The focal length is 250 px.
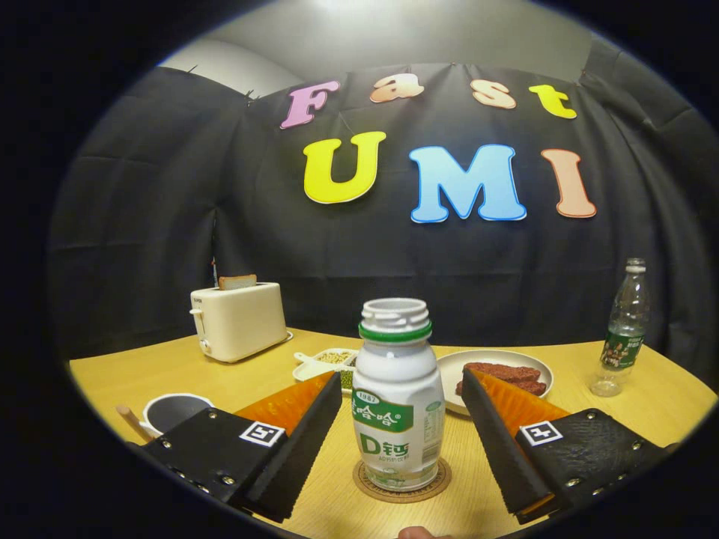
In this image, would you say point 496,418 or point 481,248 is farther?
point 481,248

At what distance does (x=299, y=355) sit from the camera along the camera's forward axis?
1.445ft

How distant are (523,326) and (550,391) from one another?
350mm

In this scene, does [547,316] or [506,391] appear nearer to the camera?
[506,391]

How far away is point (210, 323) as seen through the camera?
409 mm

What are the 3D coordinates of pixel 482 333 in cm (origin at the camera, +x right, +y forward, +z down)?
(33.0, 58.6, 20.1)

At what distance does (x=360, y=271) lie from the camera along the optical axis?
0.706m

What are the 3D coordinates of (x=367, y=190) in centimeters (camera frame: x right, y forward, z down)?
(1.7, 70.4, -27.2)

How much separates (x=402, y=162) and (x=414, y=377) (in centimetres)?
71.4

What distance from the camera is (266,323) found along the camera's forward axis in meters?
0.514

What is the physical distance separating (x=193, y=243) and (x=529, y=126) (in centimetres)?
131.6

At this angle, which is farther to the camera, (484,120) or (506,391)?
(484,120)

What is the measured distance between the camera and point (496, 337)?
22.50 inches

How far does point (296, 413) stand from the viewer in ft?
0.305

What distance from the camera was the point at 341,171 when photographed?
2.418 feet

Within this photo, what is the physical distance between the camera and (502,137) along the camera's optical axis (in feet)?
1.841

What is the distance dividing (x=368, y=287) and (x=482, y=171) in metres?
0.510
